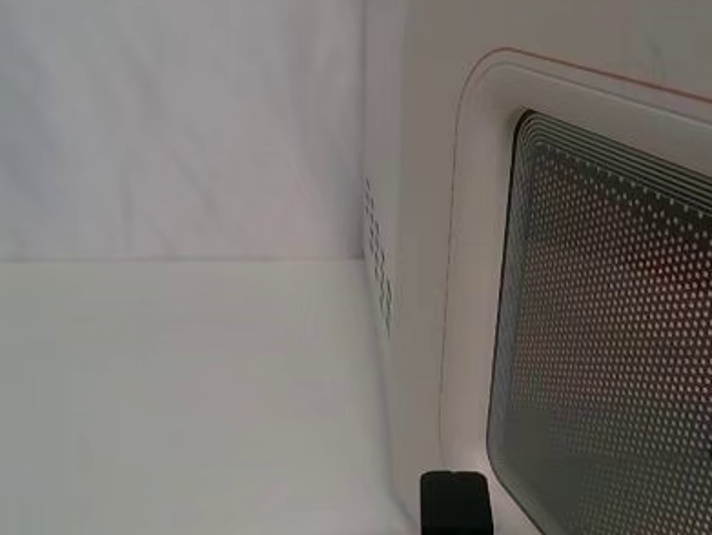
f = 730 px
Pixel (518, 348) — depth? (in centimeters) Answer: I'd say 22 cm.
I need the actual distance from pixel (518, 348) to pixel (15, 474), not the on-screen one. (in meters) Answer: The distance is about 0.26 m.
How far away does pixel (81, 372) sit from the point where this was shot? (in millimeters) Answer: Roughly 436 mm from the viewpoint.
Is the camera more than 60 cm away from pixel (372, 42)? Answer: No.
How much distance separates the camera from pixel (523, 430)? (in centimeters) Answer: Around 22 cm.
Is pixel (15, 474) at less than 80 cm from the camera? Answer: Yes.
